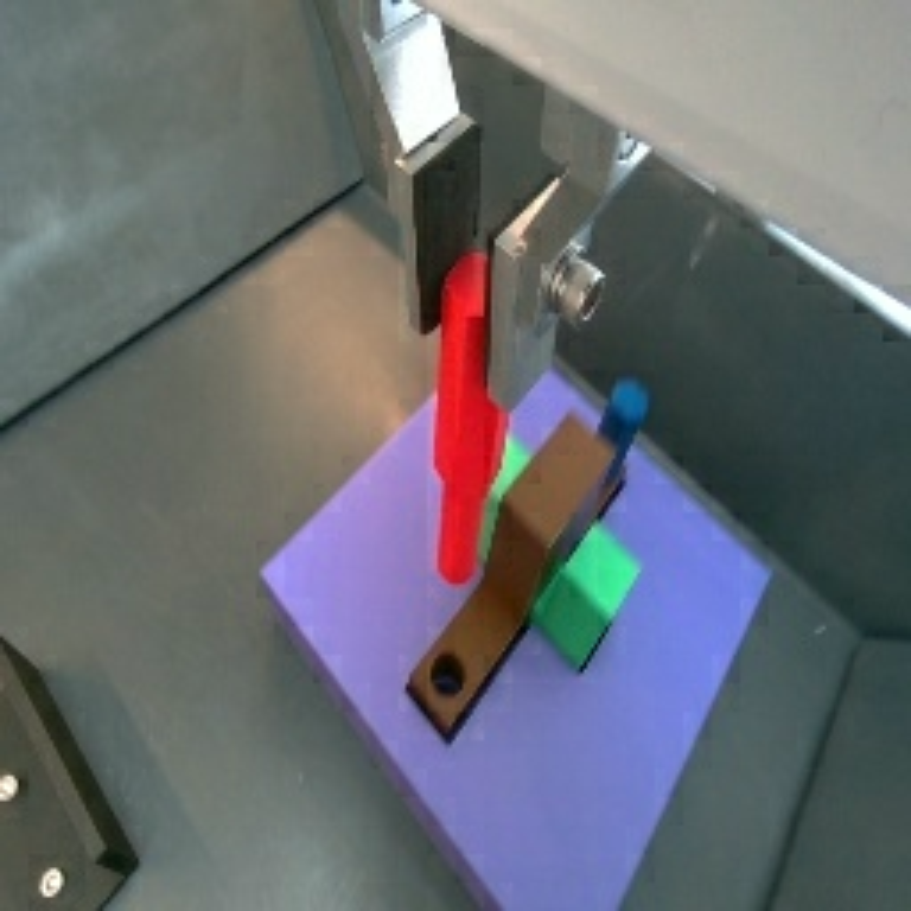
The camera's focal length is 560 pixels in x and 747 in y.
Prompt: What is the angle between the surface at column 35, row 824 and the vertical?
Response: 90 degrees

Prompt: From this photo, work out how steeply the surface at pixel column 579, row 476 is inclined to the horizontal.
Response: 1 degree

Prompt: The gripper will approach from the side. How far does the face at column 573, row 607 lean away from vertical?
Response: 2 degrees

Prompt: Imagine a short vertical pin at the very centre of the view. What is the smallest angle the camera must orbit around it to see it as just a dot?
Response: 36 degrees

